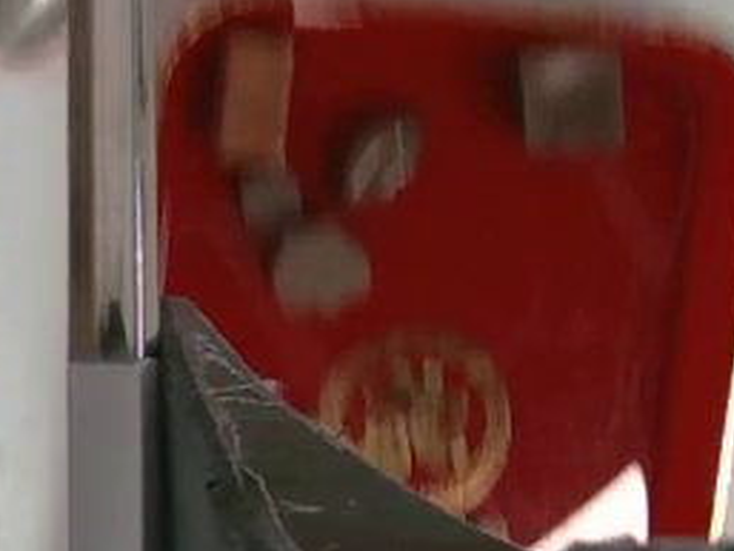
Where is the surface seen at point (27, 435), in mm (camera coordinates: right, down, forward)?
(-100, 48, 356)

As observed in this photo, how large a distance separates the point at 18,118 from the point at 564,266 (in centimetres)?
16.3

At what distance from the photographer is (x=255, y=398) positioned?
0.363 feet

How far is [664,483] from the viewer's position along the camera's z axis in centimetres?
39.2

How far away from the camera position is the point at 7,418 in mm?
354

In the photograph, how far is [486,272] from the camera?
37.4 cm

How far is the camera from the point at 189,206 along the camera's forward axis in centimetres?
35.1

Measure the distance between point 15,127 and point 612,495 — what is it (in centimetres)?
20.5

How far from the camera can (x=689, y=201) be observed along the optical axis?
1.255 ft

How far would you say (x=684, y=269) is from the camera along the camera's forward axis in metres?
0.385

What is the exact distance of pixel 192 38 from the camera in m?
0.338

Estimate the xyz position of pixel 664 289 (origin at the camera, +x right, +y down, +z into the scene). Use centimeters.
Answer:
(8.1, 0.3, 38.6)

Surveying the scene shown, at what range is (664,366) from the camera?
0.390m

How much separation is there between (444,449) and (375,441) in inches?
0.79

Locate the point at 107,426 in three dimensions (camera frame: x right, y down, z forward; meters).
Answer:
(-0.026, 0.015, 0.123)

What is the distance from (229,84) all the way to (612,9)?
4.47 inches

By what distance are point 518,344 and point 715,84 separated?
9.0cm
